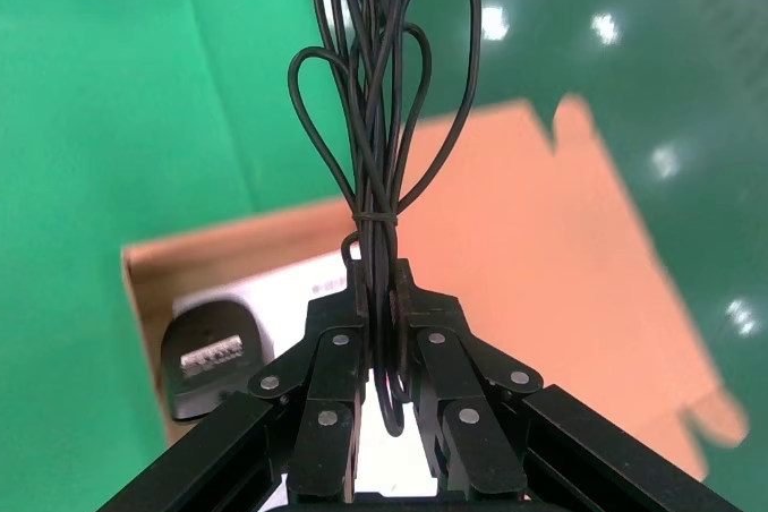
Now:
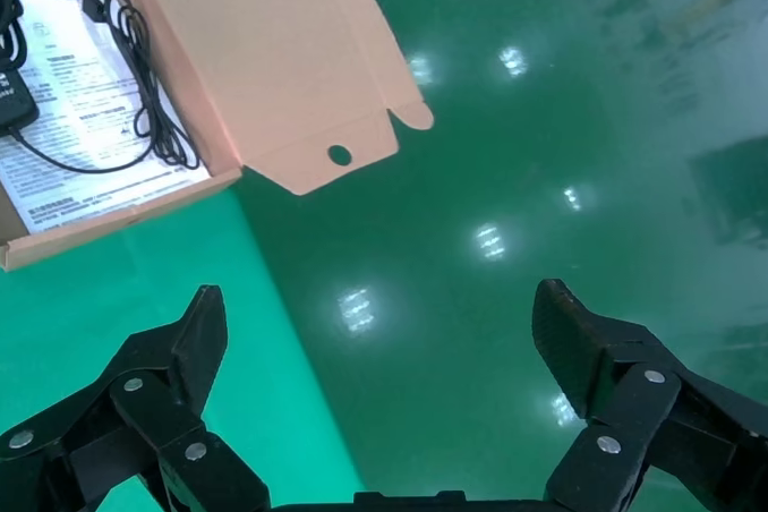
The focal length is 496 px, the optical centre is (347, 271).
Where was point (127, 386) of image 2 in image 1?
on the gripper
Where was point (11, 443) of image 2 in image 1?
on the gripper
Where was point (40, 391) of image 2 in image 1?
out of view
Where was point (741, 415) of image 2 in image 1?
on the gripper
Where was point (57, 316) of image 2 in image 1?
out of view
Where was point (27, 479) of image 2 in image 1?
on the gripper
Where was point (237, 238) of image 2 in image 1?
out of view
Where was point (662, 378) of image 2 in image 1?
on the gripper
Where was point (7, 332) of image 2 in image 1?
out of view
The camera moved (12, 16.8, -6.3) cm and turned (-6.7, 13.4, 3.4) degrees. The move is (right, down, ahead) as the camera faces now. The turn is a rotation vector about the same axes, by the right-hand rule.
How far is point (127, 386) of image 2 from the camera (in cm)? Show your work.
In image 1: it moves with the camera, so can't triangulate
Estimated depth: about 9.8 cm
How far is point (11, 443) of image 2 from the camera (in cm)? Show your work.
In image 1: it moves with the camera, so can't triangulate
Estimated depth: about 8.6 cm
